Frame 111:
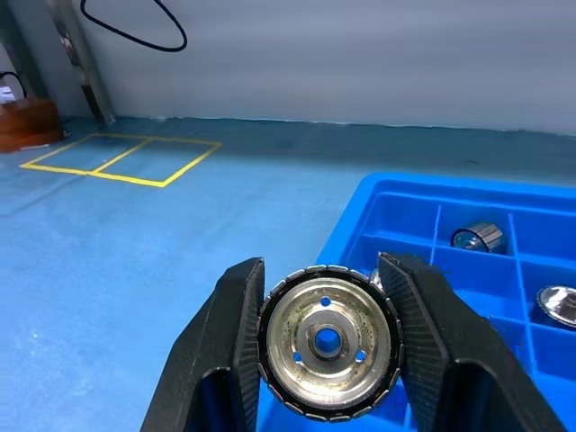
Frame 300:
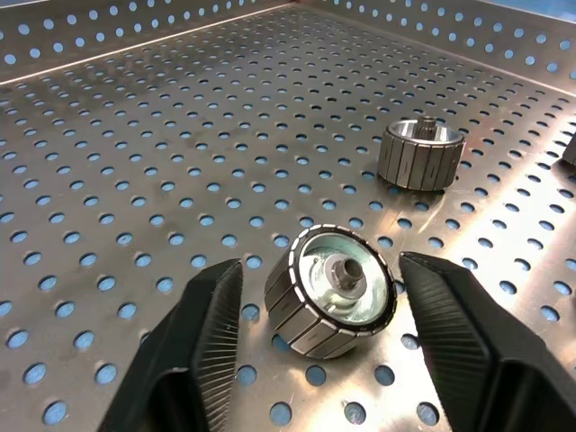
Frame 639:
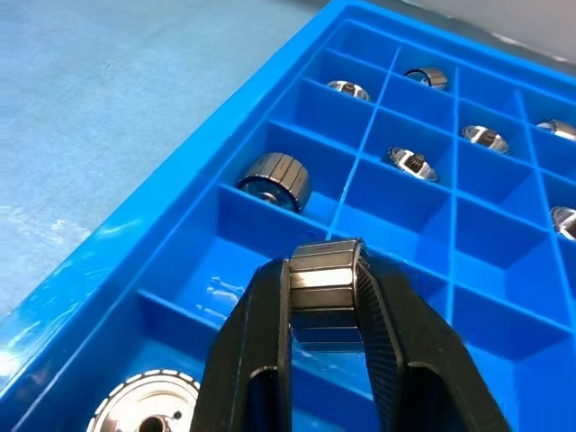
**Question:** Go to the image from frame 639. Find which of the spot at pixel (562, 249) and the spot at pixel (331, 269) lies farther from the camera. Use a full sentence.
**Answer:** Measured from the camera, the farther of the spot at pixel (562, 249) and the spot at pixel (331, 269) is the spot at pixel (562, 249).

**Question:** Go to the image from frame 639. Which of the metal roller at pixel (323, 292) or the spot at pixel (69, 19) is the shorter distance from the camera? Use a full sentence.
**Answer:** Measured from the camera, the closer of the metal roller at pixel (323, 292) and the spot at pixel (69, 19) is the metal roller at pixel (323, 292).

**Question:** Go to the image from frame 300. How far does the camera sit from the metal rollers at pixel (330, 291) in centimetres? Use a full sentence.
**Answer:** The metal rollers at pixel (330, 291) are at a depth of 11.2 cm.

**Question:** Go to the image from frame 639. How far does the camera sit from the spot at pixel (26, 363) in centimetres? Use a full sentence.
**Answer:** From the lens, the spot at pixel (26, 363) is about 8.0 cm away.

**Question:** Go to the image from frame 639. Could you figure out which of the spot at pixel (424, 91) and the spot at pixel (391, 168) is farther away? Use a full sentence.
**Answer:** Of the spot at pixel (424, 91) and the spot at pixel (391, 168), the one farther from the camera is the spot at pixel (424, 91).

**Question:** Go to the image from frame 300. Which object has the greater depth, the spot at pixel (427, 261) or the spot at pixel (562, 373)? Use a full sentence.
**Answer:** Measured from the camera, the farther of the spot at pixel (427, 261) and the spot at pixel (562, 373) is the spot at pixel (427, 261).

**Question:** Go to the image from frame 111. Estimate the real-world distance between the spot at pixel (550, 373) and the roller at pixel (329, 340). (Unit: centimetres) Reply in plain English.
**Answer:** Straight-line distance, the spot at pixel (550, 373) to the roller at pixel (329, 340): 20.5 cm.

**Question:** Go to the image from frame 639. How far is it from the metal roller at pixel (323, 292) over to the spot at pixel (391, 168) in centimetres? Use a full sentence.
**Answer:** Taking depth into account, the metal roller at pixel (323, 292) and the spot at pixel (391, 168) are 11.1 cm apart.

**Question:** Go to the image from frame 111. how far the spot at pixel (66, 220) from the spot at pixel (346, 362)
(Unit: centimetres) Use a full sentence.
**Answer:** distance from the spot at pixel (66, 220) to the spot at pixel (346, 362) is roughly 51.8 cm

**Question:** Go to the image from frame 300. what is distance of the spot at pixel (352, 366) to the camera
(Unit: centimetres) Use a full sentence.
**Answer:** Measured from the camera, the spot at pixel (352, 366) is 12.5 cm away.

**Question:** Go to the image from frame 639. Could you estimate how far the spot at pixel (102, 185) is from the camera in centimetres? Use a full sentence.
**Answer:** In camera coordinates, the spot at pixel (102, 185) has a depth of 20.0 cm.

